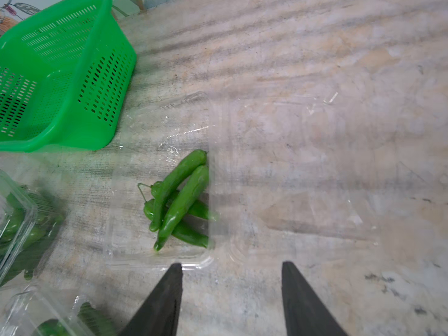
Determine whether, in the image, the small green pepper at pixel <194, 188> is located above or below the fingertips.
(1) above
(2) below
1
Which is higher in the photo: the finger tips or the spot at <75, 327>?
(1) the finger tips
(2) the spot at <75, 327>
1
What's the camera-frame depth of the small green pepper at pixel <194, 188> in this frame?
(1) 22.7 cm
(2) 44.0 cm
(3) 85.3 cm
1
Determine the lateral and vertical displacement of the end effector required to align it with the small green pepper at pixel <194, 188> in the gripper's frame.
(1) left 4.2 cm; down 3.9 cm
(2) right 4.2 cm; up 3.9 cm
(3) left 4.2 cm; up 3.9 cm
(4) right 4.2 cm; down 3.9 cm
1
